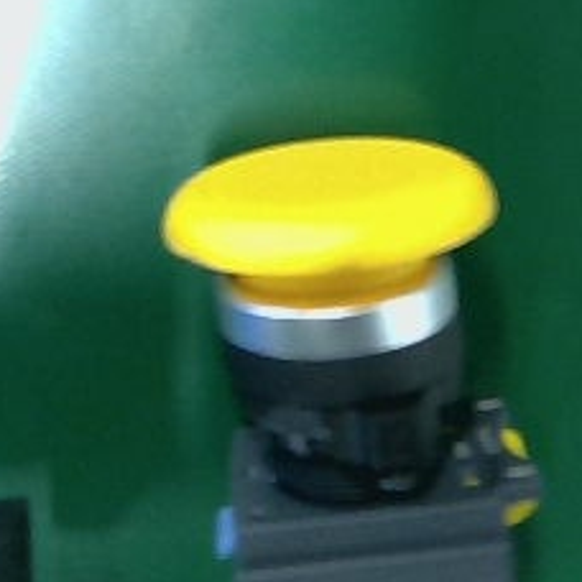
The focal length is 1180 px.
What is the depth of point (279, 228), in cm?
14.8
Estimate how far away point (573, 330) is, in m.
0.17
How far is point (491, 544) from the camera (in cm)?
15.3
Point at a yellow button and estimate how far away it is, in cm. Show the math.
Position in the image: (343, 218)
Edge pixels: (164, 222), (491, 222)
Size in pixels = 491 - 164 = 327 px
Real size ≈ 4.3 cm
Distance = focal length · real size / size in pixels = 1180 · 4.3 / 327 = 15.5 cm
